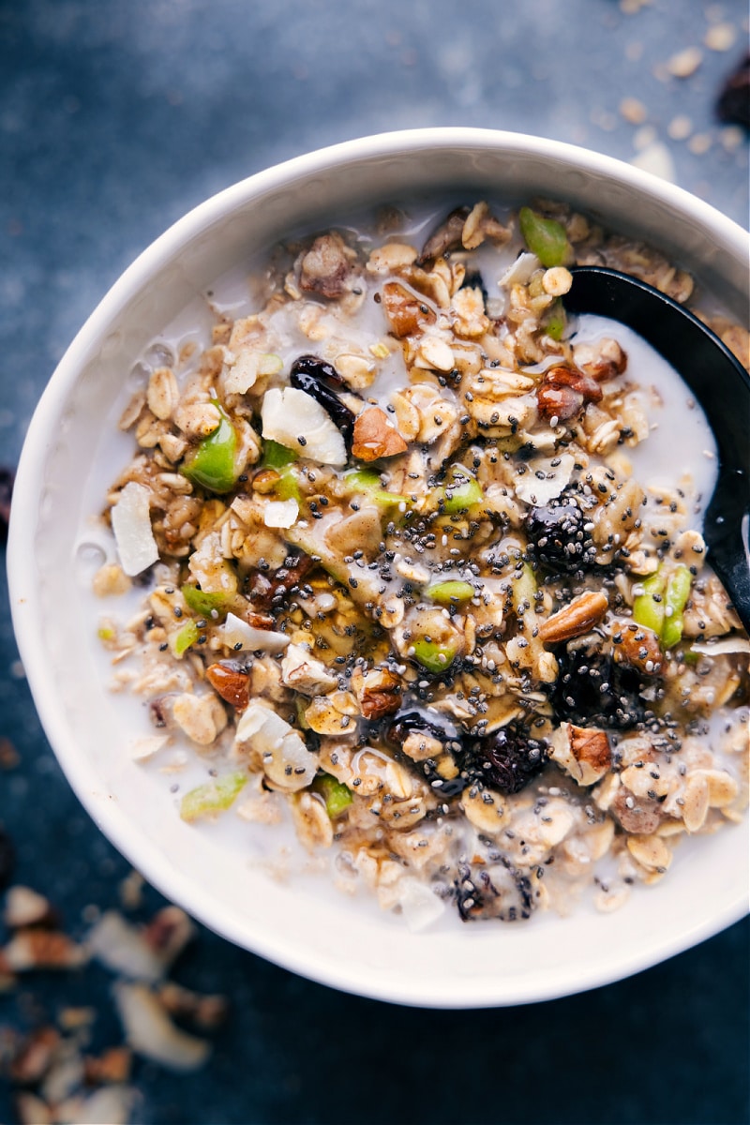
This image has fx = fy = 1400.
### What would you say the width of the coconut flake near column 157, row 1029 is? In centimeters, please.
1.0cm

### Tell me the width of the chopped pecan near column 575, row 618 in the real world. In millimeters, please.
6mm

